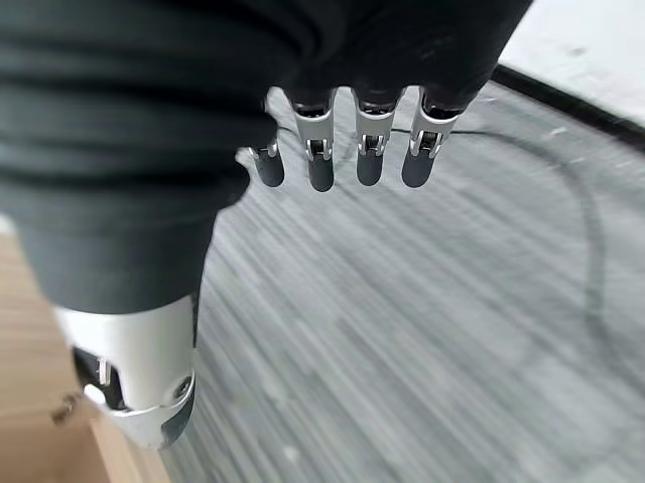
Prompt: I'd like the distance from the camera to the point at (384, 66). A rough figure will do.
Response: It's 7 cm away.

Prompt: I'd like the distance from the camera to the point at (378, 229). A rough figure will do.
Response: It's 69 cm away.

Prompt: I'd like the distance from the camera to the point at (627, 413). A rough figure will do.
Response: It's 44 cm away.

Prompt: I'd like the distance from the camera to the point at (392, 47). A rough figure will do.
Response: It's 7 cm away.

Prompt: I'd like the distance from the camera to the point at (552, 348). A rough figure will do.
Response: It's 50 cm away.

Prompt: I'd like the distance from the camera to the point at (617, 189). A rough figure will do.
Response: It's 50 cm away.

